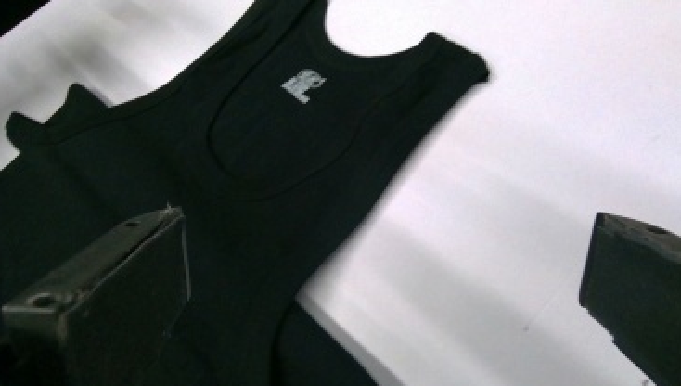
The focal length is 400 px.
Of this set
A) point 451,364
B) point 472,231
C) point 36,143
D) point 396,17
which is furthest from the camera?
point 36,143

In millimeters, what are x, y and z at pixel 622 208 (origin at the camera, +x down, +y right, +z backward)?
(7, 133, -188)

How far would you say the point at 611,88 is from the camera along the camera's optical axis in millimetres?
220

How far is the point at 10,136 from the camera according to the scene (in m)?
0.335

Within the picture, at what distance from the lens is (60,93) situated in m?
0.375

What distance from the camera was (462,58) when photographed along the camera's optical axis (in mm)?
254

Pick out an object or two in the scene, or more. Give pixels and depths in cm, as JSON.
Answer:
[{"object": "garment", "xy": [256, 145], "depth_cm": 26.8}]

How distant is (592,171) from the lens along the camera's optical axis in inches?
7.90

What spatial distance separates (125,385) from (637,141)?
237mm

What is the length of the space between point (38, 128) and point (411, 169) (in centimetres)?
30.9

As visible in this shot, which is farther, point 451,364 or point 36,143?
point 36,143

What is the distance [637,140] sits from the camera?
0.202 metres

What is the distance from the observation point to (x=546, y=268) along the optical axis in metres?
0.186

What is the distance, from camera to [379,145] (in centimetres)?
24.0

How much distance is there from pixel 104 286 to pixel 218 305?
0.165 metres

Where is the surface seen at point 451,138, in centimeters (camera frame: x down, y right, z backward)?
(-3.2, 6.5, -23.3)

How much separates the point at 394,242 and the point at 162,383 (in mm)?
139
